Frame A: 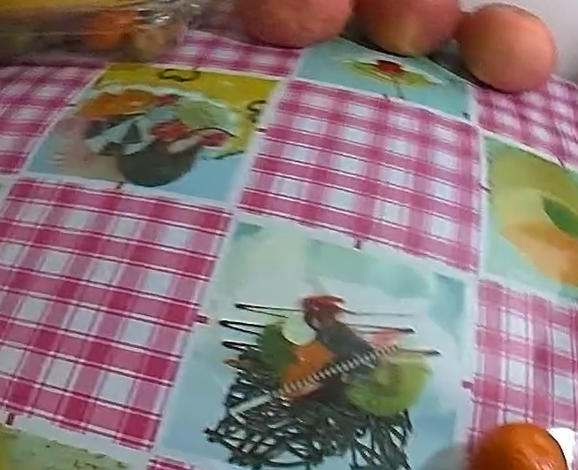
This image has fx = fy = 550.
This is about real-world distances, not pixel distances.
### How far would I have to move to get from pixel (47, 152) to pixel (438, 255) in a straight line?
Roughly 8.4 in in a straight line.

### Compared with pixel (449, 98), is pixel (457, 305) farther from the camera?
No.

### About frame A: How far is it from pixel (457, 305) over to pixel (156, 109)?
Straight line: 7.8 in.

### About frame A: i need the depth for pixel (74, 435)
It's about 7.4 in away.

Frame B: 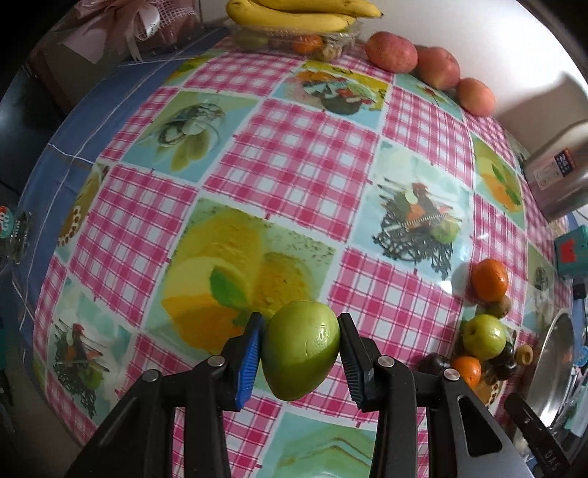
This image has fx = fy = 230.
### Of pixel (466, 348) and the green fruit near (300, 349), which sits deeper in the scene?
Pixel (466, 348), I'd say.

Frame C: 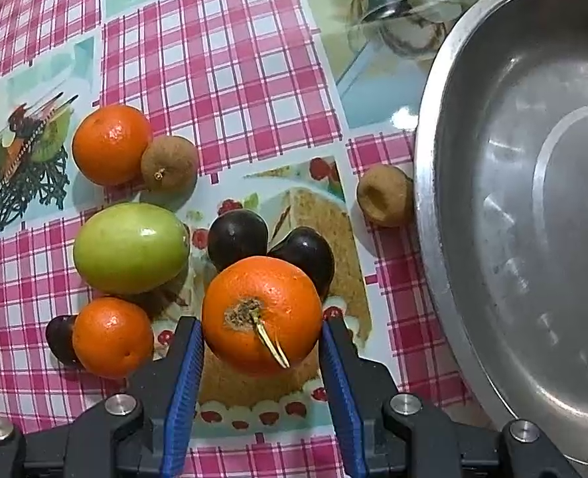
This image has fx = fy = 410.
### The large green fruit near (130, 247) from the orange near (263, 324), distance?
approx 2.9 in

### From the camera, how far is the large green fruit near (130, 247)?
About 5.9 in from the camera.

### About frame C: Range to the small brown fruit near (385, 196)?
The small brown fruit near (385, 196) sits about 5.9 in away.

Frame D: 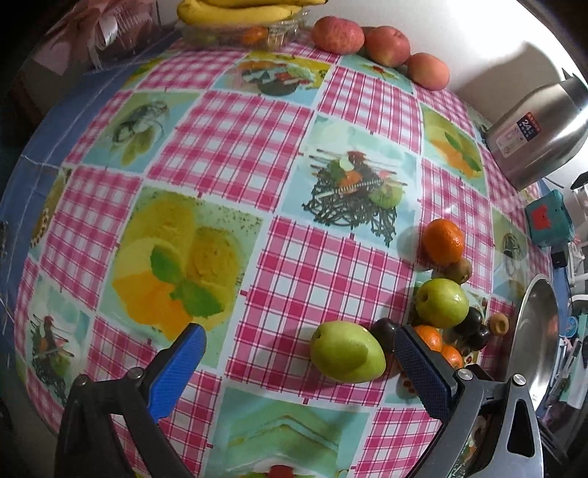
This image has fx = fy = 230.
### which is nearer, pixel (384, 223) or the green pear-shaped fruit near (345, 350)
The green pear-shaped fruit near (345, 350) is closest.

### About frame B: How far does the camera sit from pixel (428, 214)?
Estimated at 7.0 in.

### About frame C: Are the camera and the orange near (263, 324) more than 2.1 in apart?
Yes.

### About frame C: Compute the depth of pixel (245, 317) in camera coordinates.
I'd say 4.2 in.

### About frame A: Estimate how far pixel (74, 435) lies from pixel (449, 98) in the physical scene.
About 12.0 in apart.

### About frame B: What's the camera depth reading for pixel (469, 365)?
Looks like 4.8 in.

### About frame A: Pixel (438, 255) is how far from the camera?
10.3 in.

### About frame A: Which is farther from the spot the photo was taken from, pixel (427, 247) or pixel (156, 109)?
Pixel (156, 109), I'd say.

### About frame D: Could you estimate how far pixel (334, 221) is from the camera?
Roughly 6.8 in from the viewpoint.

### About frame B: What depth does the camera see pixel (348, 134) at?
About 7.4 in from the camera.

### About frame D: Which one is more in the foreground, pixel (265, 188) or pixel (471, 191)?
That would be pixel (265, 188).

